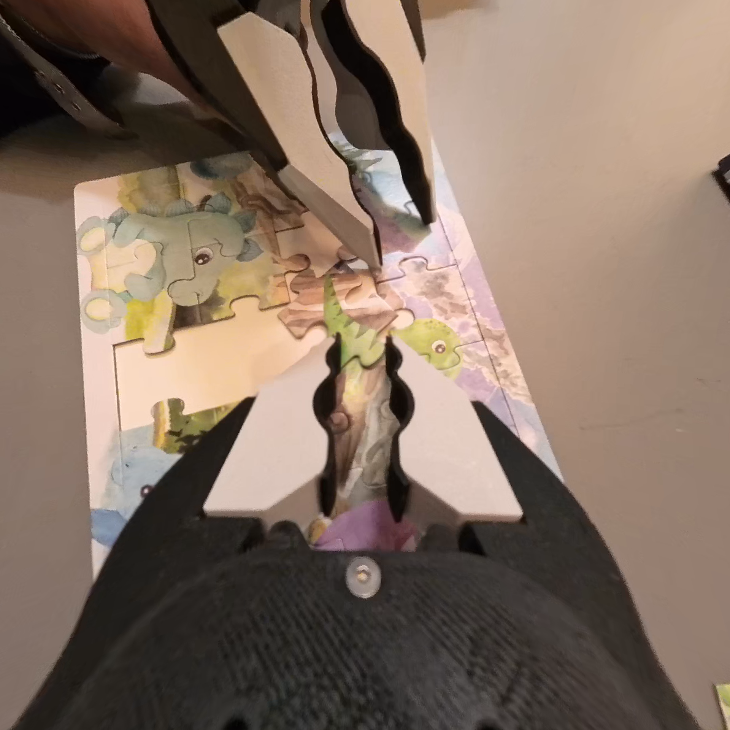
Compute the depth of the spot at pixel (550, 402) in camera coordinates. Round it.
6 in

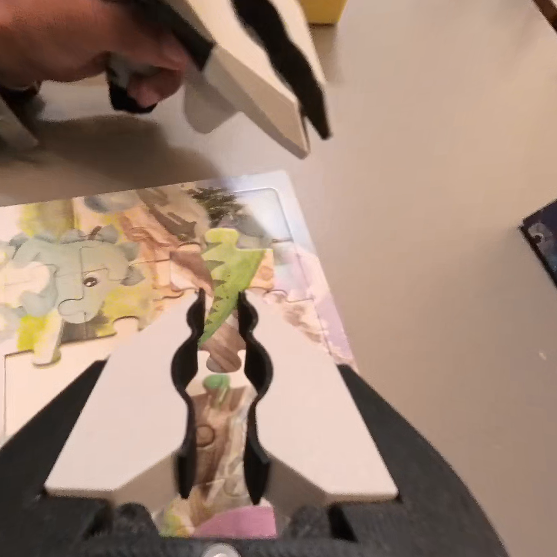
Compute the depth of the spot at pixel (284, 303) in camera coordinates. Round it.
9 in

